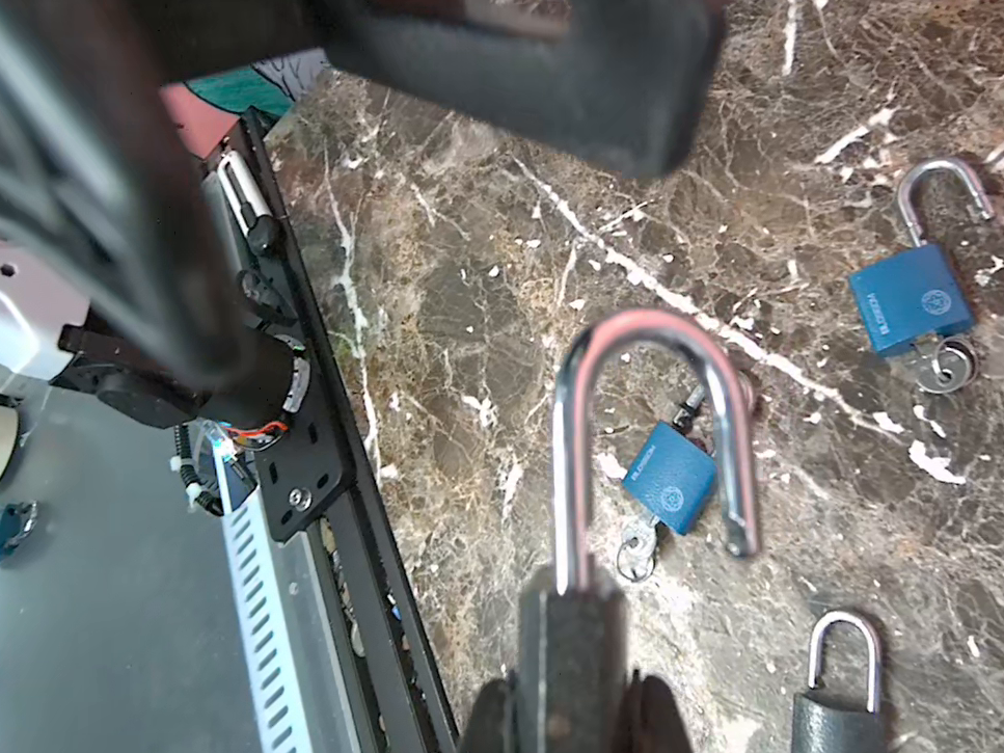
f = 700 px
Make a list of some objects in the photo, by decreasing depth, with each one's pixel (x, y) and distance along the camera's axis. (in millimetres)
- blue padlock: [673, 478], 311 mm
- blue padlock: [913, 300], 279 mm

